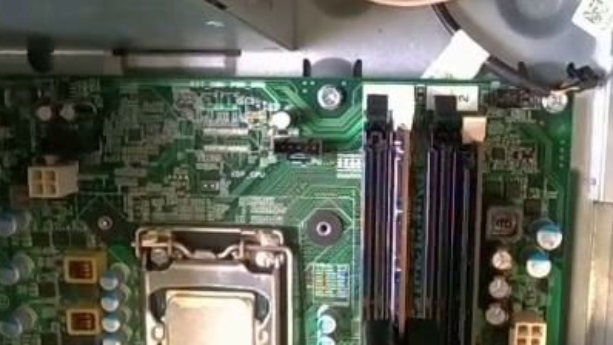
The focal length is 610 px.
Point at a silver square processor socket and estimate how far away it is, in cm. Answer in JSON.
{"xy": [211, 325], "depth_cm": 20.5}
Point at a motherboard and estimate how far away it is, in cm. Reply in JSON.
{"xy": [97, 253], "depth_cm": 20.6}
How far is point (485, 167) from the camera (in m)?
0.199
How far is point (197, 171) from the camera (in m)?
0.203
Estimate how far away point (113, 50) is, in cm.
19.9
